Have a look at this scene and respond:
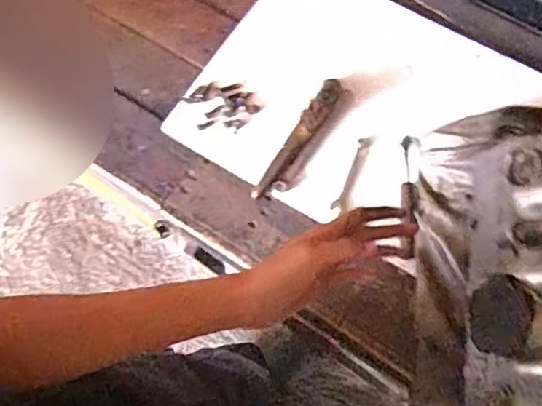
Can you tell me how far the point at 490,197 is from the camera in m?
0.479

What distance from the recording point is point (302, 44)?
83.2 centimetres

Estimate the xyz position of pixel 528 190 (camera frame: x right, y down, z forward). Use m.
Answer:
(0.214, -0.010, 0.448)

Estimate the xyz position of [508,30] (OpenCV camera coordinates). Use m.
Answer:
(0.359, -0.261, 0.808)

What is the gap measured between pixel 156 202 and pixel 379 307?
33.5cm

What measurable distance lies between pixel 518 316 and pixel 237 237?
1.414 feet

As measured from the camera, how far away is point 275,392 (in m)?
1.322

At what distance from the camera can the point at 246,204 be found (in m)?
0.781

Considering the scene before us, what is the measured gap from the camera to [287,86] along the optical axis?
2.673 ft

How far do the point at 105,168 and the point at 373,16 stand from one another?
1.458 ft

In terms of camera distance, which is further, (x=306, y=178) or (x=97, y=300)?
(x=306, y=178)

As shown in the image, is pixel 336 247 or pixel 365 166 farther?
pixel 365 166

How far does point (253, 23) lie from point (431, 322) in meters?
0.506

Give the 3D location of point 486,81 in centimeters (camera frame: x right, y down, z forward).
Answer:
(31.5, -17.7, 78.7)

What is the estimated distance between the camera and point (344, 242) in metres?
0.459

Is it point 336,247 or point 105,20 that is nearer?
point 336,247

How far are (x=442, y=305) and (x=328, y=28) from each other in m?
0.431

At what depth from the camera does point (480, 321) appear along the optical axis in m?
0.451

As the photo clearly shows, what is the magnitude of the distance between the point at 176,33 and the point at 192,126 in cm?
17.7

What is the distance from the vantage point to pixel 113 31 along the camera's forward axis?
3.043 feet

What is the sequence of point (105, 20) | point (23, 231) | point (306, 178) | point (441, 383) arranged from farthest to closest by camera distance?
1. point (23, 231)
2. point (105, 20)
3. point (306, 178)
4. point (441, 383)

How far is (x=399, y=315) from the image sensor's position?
2.348 ft

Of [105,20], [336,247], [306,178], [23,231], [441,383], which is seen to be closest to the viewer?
[336,247]
